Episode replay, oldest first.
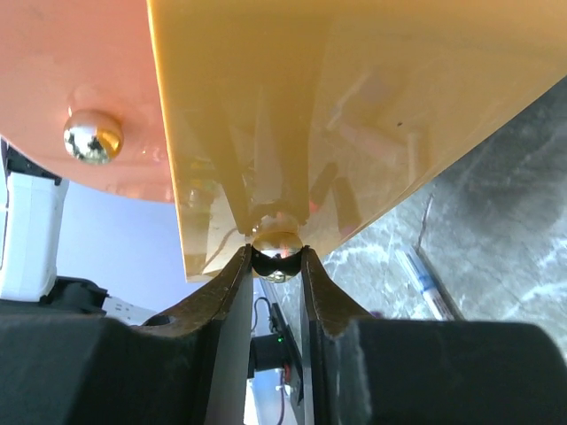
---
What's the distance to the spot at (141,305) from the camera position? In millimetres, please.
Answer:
858 millimetres
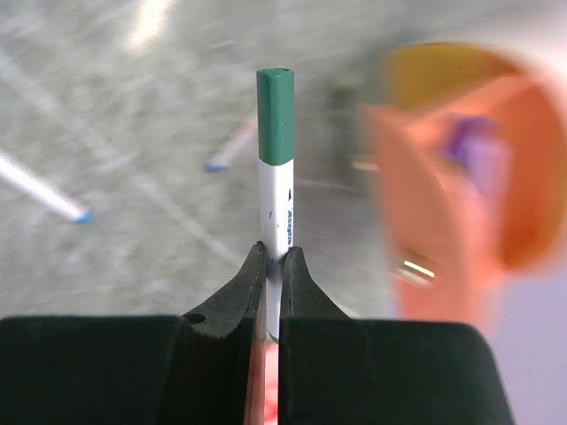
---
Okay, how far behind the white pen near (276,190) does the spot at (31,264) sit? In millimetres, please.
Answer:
168 millimetres
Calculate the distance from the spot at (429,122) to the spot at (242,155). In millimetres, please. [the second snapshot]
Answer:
198 millimetres
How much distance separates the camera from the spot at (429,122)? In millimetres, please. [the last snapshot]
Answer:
228 millimetres
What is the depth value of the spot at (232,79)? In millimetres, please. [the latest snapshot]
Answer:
335 millimetres
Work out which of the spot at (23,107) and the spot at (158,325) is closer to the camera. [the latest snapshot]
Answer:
the spot at (158,325)
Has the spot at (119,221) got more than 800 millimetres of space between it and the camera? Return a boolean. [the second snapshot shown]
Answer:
false
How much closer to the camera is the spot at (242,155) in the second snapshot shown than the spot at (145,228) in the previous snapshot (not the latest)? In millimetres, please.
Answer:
439 millimetres
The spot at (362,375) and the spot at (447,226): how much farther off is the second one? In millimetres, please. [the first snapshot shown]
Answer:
211 millimetres
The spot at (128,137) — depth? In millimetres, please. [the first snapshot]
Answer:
163 millimetres
